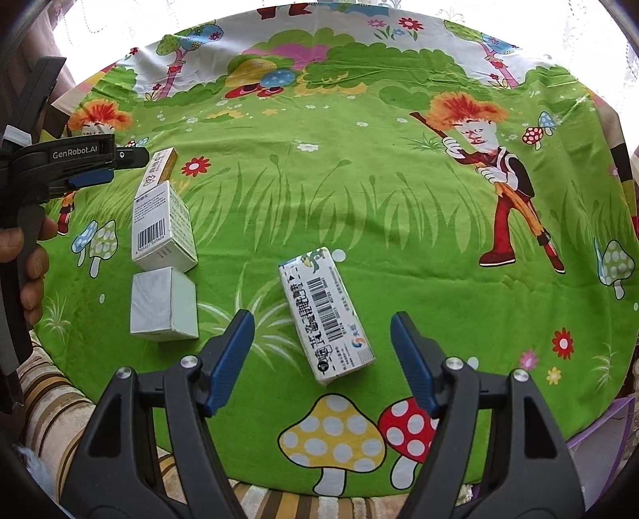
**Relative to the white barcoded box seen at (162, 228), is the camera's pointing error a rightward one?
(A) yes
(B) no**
A

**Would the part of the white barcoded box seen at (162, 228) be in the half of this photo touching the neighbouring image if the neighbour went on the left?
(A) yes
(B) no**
A

